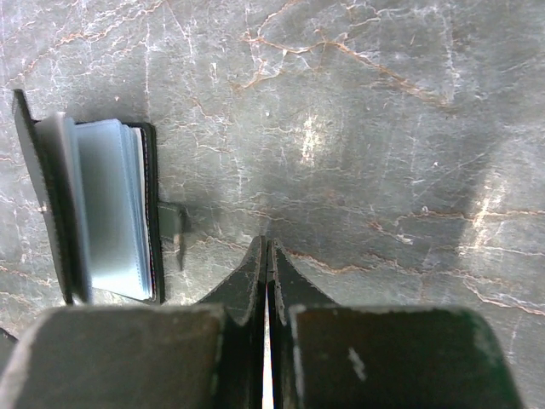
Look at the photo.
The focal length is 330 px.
Input: What's the depth of the spot at pixel x=151, y=176 in this frame?
Output: Around 174 mm.
Input: How far into the scene is the spot at pixel x=354, y=48, counting from the camera?
Output: Around 123 mm.
Input: I need to know: is the spot at pixel x=304, y=385 over 20 mm from the camera?
Output: Yes.
Input: How far from the camera would you say the spot at pixel x=445, y=109 is?
Output: Around 113 mm.
